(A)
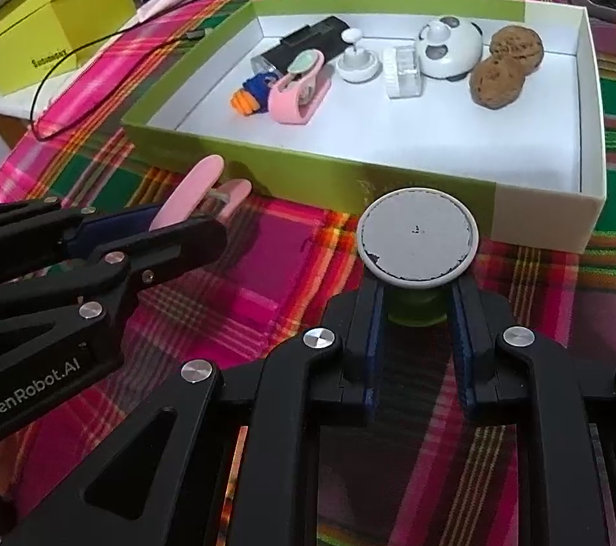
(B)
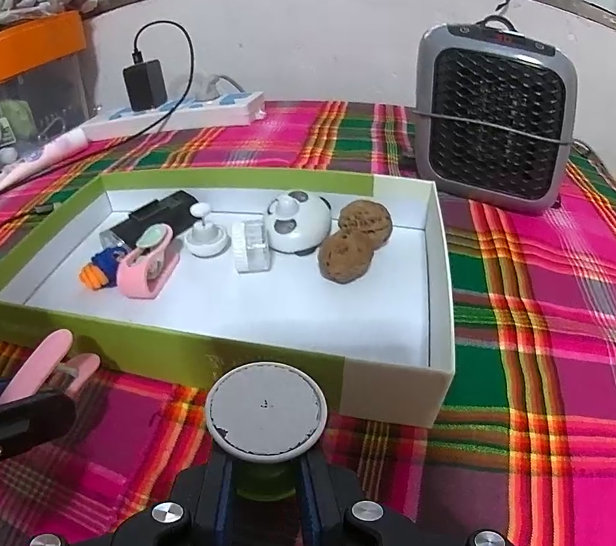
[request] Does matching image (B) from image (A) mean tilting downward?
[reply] no
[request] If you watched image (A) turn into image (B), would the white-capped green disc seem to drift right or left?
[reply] left
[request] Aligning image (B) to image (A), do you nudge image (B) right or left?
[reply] right
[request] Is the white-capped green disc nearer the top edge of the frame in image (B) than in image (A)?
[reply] no
